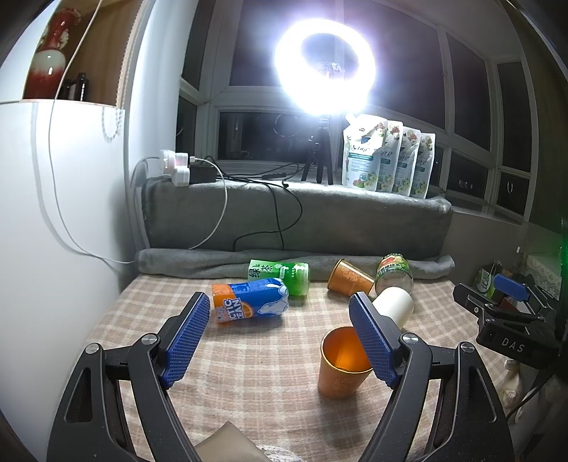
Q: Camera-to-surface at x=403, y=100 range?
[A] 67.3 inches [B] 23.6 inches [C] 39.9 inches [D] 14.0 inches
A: C
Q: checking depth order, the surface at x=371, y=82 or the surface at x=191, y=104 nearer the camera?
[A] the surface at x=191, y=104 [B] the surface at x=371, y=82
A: B
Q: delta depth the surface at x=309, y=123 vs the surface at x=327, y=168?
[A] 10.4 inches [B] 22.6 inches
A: B
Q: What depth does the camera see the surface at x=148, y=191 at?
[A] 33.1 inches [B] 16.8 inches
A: B
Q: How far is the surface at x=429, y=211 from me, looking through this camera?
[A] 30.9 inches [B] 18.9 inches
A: B
